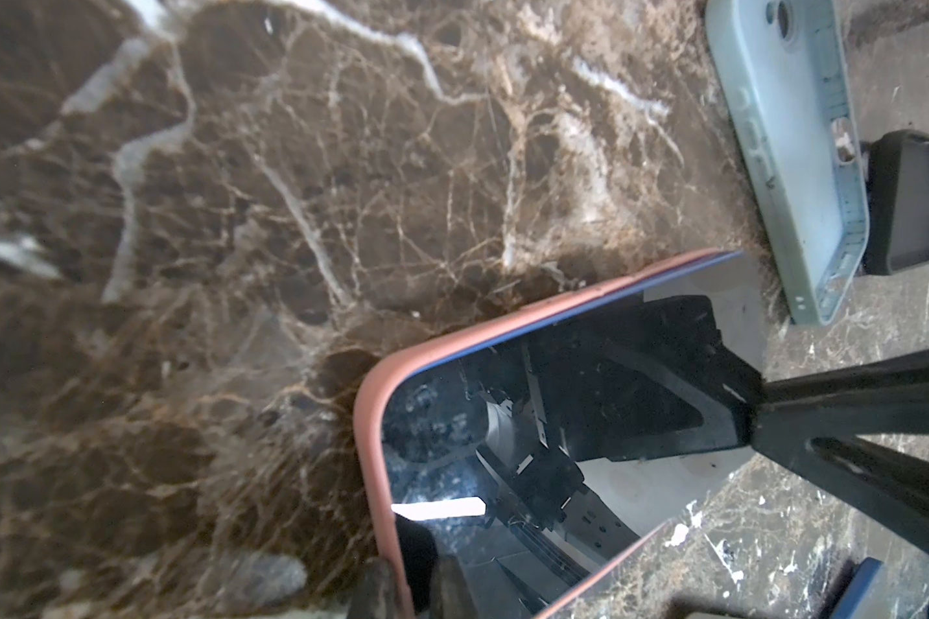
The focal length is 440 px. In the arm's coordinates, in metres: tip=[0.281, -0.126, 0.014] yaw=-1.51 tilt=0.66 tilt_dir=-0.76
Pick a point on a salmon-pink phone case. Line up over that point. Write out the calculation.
Salmon-pink phone case: pixel (371, 459)
Going straight down, the gripper lands at: (406, 587)
Error right in the image ≈ -0.009 m
Error up in the image ≈ 0.029 m
Image right, in the arm's axes = (cos(yaw), sin(yaw)) = (cos(-1.51), sin(-1.51)) = (0.061, -0.998)
Image up, in the arm's axes = (-sin(yaw), cos(yaw)) = (0.998, 0.061)
Move = error right × image right + error up × image up = -0.009 × (0.061, -0.998) + 0.029 × (0.998, 0.061) = (0.028, 0.011) m
Goal = tip + move = (0.281, -0.126) + (0.028, 0.011) = (0.309, -0.115) m
Length of the move = √(0.028² + 0.011²) = 0.030 m
Lined up to begin with (within 0.02 m)? 0.030 ≥ 0.02, so no
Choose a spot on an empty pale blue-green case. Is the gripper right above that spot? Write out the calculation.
Empty pale blue-green case: pixel (789, 137)
Going straight down, the gripper lands at: (406, 587)
Error right in the image ≈ 0.194 m
Error up in the image ≈ 0.129 m
Image right, in the arm's axes = (cos(yaw), sin(yaw)) = (cos(-1.51), sin(-1.51)) = (0.061, -0.998)
Image up, in the arm's axes = (-sin(yaw), cos(yaw)) = (0.998, 0.061)
Move = error right × image right + error up × image up = 0.194 × (0.061, -0.998) + 0.129 × (0.998, 0.061) = (0.141, -0.186) m
Goal = tip + move = (0.281, -0.126) + (0.141, -0.186) = (0.422, -0.312) m
Length of the move = √(0.141² + (-0.186)²) = 0.233 m
Lined up (within 0.02 m)? 0.233 ≥ 0.02, so no
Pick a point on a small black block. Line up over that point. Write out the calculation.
Small black block: pixel (911, 204)
Going straight down, the gripper lands at: (406, 587)
Error right in the image ≈ 0.335 m
Error up in the image ≈ 0.118 m
Image right, in the arm's axes = (cos(yaw), sin(yaw)) = (cos(-1.51), sin(-1.51)) = (0.061, -0.998)
Image up, in the arm's axes = (-sin(yaw), cos(yaw)) = (0.998, 0.061)
Move = error right × image right + error up × image up = 0.335 × (0.061, -0.998) + 0.118 × (0.998, 0.061) = (0.138, -0.327) m
Goal = tip + move = (0.281, -0.126) + (0.138, -0.327) = (0.419, -0.453) m
Length of the move = √(0.138² + (-0.327)²) = 0.355 m
Lined up to begin with (within 0.02 m)? 0.355 ≥ 0.02, so no
